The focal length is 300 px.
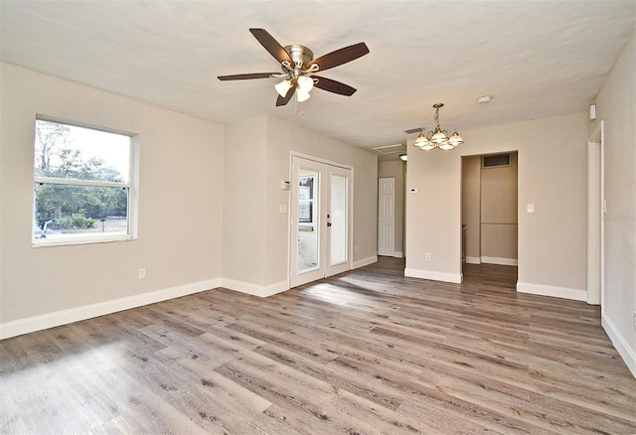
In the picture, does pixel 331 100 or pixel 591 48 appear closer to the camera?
pixel 591 48

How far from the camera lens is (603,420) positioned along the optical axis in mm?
1730

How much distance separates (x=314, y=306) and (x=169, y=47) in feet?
10.2

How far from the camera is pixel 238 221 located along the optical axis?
4539mm

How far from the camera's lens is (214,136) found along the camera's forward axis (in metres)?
4.61

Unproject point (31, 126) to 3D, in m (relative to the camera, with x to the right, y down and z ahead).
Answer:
(-2.83, -0.90, 2.93)

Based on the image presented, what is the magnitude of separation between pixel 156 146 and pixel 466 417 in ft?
14.0

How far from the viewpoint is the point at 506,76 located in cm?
298

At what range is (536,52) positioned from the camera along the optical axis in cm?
252

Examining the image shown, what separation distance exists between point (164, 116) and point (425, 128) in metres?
3.90

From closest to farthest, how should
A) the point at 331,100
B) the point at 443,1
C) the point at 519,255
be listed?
the point at 443,1 < the point at 331,100 < the point at 519,255

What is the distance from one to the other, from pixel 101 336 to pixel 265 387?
1904mm

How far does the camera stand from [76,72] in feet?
9.66

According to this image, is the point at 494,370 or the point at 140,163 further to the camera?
the point at 140,163

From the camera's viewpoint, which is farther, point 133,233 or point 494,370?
point 133,233

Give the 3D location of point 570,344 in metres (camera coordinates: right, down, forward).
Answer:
(2.32, 1.16, 2.73)

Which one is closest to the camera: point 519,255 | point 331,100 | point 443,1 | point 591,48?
point 443,1

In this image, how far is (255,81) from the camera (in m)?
3.15

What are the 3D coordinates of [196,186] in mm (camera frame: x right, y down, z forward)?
(-1796, -462, 4383)

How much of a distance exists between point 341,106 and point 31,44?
3.03 meters

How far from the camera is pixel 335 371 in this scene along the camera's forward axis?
2.26 m

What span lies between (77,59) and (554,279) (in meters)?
6.25

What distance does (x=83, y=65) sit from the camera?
2812 millimetres
